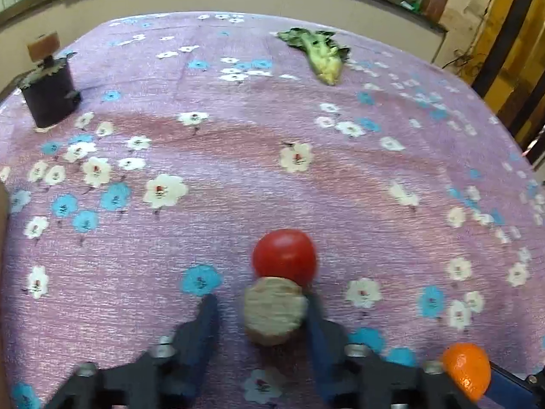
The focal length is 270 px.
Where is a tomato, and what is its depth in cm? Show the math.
Location: (284, 252)
Edge pixels: (255, 247), (316, 262)
Apparent span = √((316 - 255)² + (262 - 247)²) = 63 px
Physical span ≈ 3.0 cm
Depth = focal length × physical span / apparent span = 270 × 3.0 / 63 = 12.9 cm
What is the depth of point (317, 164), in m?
0.17
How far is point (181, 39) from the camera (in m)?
0.30
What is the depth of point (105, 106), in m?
0.20
